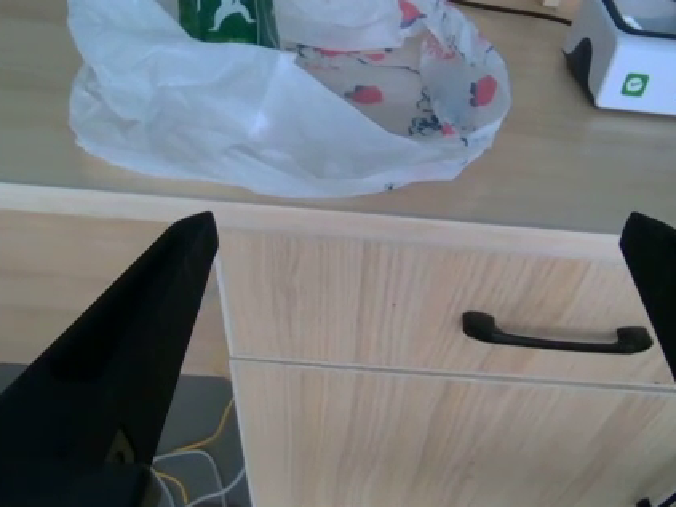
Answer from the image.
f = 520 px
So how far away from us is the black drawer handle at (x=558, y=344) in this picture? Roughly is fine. 32 cm
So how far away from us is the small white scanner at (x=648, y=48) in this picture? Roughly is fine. 36 cm
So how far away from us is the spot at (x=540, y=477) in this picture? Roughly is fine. 48 cm
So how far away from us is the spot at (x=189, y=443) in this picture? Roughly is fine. 111 cm
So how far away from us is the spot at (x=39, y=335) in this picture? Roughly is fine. 117 cm
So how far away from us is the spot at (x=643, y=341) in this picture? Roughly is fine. 33 cm
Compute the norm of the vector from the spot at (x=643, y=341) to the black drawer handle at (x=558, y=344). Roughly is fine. 6 cm
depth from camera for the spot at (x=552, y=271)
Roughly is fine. 31 cm
